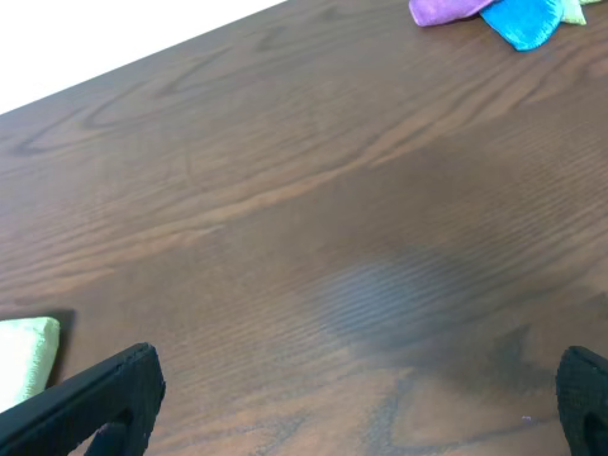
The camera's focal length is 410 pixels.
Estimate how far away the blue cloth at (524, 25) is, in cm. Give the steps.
Real size ~ 6.7 cm
Opposite edges: (490, 25), (557, 25)
Size in pixels = 557 - 490 = 67 px
Depth = focal length * real size / size in pixels = 410 * 6.7 / 67 = 41.0 cm
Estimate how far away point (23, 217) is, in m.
0.44
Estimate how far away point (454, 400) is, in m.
0.26
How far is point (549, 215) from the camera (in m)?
0.31
